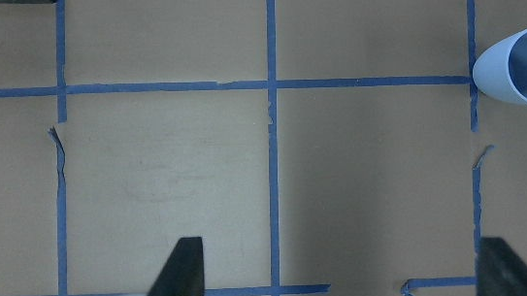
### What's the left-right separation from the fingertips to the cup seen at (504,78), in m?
My estimate is 0.185 metres right.

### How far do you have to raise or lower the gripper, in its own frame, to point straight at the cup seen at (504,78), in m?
It's 0.036 metres up.

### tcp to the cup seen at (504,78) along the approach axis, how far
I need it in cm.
Around 28.4 centimetres forward.

